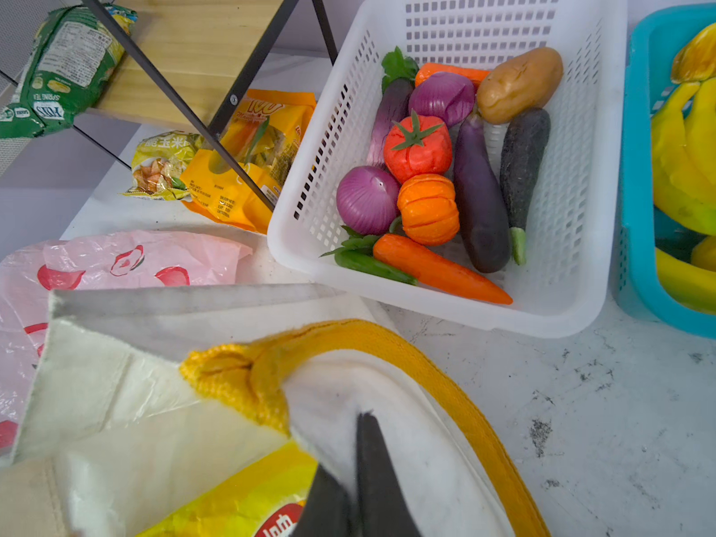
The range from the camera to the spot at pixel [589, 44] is 11.5in.
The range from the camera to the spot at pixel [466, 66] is 15.4in.
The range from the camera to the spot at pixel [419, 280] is 12.2in.
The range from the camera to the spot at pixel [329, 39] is 14.1in.
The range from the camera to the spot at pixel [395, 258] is 12.2in.
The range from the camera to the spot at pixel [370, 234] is 13.0in.
